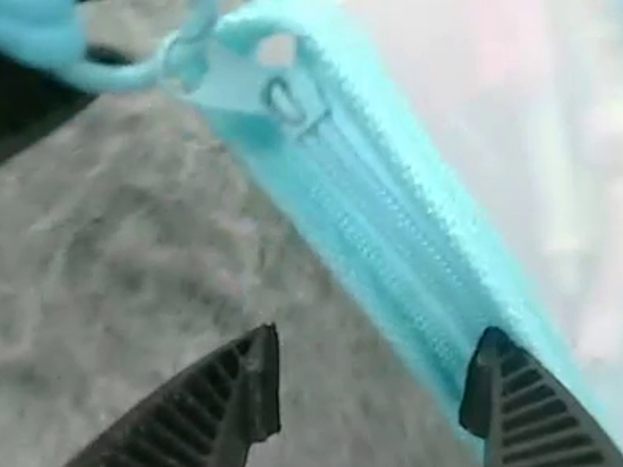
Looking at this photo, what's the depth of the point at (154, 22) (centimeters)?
22.6 centimeters.
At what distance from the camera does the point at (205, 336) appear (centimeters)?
20.0 centimeters.
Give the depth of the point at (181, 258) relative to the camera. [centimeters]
20.3 centimeters.
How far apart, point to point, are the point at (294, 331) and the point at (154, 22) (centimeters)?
10.6 centimeters.
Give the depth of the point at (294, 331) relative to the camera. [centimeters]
21.0 centimeters.
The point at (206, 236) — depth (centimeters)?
20.7 centimeters.
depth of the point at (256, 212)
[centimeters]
21.5 centimeters.
